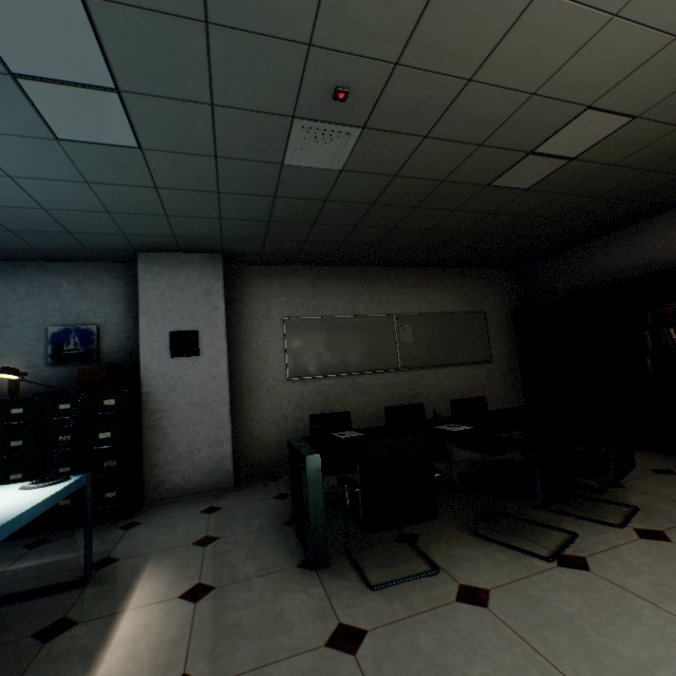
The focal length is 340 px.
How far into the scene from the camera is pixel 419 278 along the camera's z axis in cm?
577

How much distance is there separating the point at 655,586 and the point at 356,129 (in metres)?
3.29

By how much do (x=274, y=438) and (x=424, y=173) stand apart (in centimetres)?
373

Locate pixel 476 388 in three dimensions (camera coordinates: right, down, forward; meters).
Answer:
(2.39, 0.86, 5.82)

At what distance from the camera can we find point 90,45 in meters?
1.67

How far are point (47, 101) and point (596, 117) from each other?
364cm

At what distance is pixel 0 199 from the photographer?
284 cm

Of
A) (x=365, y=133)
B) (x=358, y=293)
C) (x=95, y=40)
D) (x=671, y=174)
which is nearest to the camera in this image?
(x=95, y=40)

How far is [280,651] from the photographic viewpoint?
1626 mm

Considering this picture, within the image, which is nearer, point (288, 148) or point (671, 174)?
point (288, 148)

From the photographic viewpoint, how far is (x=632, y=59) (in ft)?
6.63

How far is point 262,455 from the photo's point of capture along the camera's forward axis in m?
4.64

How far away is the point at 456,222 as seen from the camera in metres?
4.11

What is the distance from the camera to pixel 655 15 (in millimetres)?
1763

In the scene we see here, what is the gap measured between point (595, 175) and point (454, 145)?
5.66ft

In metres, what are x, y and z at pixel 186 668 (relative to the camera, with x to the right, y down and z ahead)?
(-0.71, 1.54, 1.58)

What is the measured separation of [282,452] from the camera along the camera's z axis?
4727 millimetres

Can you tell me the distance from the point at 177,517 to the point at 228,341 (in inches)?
85.8

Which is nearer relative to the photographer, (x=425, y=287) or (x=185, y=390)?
(x=185, y=390)

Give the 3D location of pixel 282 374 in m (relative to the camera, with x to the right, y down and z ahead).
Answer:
(-0.80, 0.53, 4.87)

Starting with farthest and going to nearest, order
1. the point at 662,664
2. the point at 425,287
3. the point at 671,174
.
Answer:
1. the point at 425,287
2. the point at 671,174
3. the point at 662,664

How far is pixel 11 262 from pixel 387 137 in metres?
4.63

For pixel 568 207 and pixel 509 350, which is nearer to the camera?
pixel 568 207
